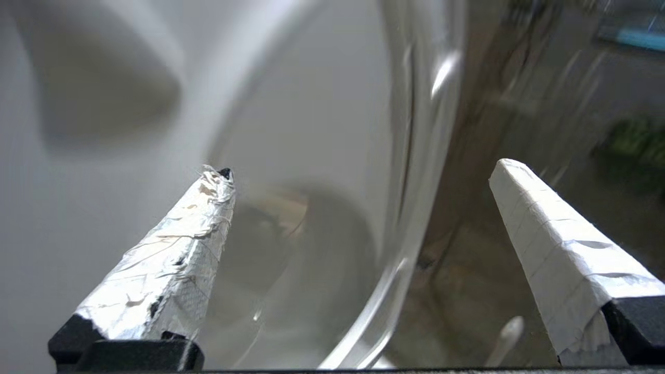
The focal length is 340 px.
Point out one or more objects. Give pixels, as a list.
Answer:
- blurred white lid [290,104]

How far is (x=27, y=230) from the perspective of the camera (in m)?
0.15

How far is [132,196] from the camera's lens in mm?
184

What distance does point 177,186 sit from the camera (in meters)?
0.19

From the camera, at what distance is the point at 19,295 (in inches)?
6.49

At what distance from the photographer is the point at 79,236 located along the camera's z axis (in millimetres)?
173

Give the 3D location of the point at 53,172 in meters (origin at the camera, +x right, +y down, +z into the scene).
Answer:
(-0.124, -0.008, 0.152)

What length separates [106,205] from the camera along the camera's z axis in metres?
0.18

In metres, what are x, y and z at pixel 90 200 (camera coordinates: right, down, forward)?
(-0.120, 0.005, 0.170)

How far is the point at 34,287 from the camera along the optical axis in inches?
6.62

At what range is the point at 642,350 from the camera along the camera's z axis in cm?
6.3
